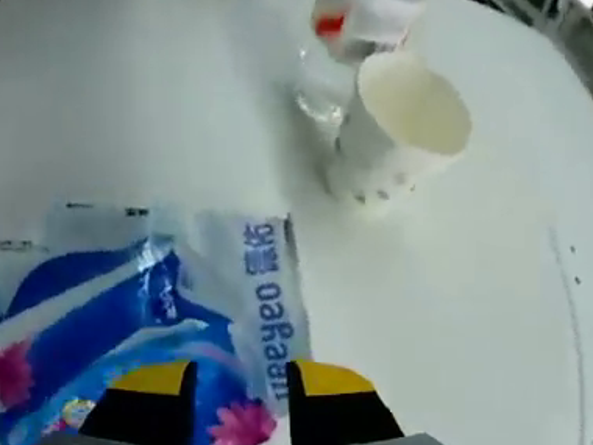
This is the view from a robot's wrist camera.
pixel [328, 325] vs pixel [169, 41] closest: pixel [328, 325]
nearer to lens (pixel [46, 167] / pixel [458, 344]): pixel [46, 167]
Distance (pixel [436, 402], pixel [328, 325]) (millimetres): 93
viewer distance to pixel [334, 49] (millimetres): 174
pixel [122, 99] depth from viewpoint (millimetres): 202
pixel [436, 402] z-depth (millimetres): 176
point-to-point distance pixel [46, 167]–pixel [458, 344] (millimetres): 297
